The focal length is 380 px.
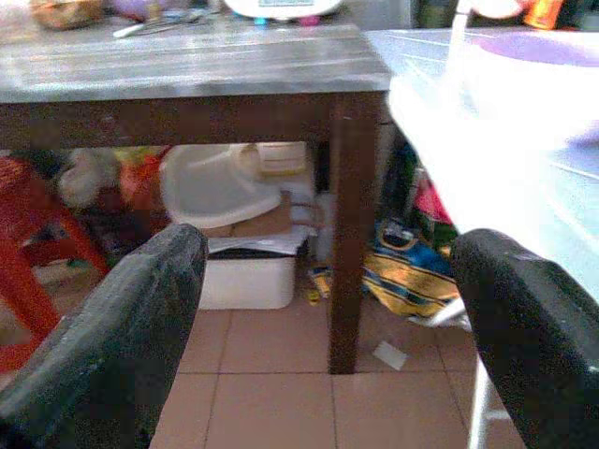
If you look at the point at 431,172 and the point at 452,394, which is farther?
the point at 452,394

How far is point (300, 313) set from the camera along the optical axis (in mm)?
1063

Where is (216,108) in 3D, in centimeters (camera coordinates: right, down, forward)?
(-10.9, -14.7, 49.8)

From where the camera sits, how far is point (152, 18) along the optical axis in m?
0.839

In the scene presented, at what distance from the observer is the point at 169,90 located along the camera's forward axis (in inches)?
18.22

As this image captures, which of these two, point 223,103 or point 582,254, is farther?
point 223,103

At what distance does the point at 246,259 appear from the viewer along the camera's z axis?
942 mm

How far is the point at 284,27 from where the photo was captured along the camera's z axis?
0.732 meters

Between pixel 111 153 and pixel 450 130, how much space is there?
1046mm

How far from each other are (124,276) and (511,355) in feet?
0.253

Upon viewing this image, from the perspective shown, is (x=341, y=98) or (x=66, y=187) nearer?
(x=341, y=98)

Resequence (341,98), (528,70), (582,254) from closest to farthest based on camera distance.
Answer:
(582,254) → (528,70) → (341,98)

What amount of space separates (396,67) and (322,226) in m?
0.536

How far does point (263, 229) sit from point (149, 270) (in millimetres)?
880

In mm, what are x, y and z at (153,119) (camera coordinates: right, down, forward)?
(-197, -137, 512)

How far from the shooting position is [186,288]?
8.6 cm

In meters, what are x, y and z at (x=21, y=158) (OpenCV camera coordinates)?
(-0.636, -0.142, 0.866)

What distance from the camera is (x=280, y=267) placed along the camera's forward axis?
3.157ft

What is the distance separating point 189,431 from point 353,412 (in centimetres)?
36.3

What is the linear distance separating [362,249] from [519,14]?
51.7 cm

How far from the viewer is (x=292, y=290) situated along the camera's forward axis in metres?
1.063

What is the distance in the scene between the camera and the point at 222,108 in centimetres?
50.0

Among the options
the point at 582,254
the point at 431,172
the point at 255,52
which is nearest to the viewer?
the point at 582,254
